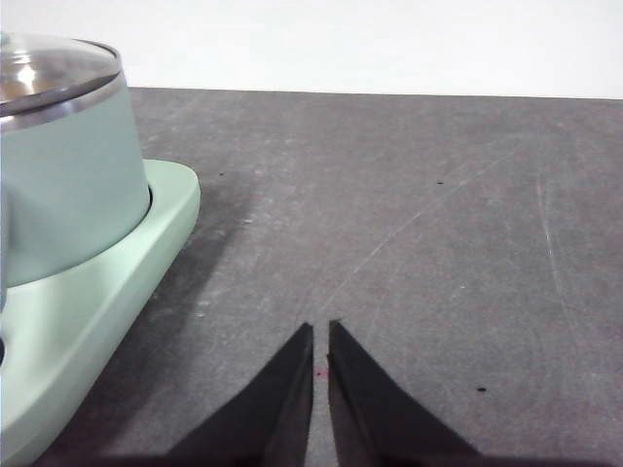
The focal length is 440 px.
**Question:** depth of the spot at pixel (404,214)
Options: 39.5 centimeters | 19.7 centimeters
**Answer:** 39.5 centimeters

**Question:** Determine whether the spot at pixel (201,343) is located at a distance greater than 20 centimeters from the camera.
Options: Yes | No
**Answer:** Yes

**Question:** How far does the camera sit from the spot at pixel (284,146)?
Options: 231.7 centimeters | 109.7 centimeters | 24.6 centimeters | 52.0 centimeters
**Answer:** 52.0 centimeters

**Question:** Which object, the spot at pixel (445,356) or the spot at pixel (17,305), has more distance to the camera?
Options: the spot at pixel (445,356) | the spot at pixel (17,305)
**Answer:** the spot at pixel (445,356)

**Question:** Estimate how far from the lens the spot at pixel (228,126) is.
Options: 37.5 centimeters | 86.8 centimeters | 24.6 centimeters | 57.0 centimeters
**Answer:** 57.0 centimeters

